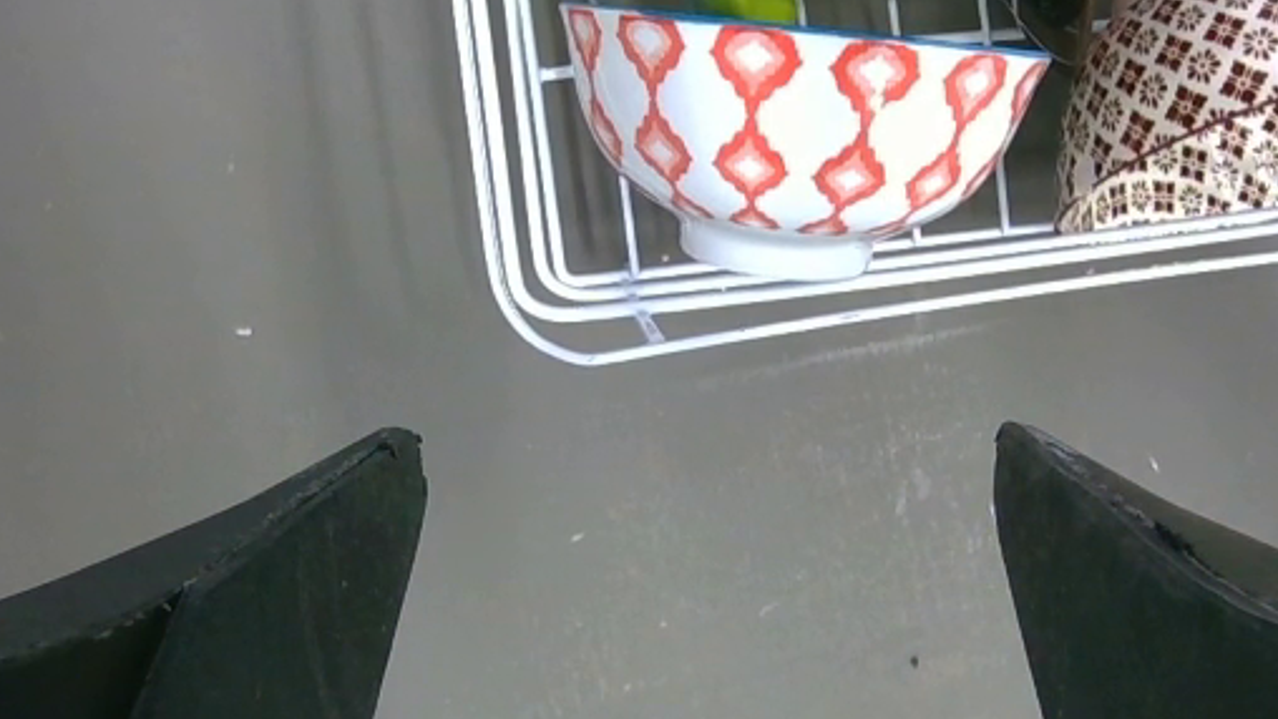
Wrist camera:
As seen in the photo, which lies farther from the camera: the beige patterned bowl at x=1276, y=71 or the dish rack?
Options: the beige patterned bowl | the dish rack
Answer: the dish rack
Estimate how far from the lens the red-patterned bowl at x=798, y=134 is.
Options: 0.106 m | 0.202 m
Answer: 0.202 m
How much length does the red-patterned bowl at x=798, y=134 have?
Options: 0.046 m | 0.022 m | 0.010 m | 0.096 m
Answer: 0.096 m
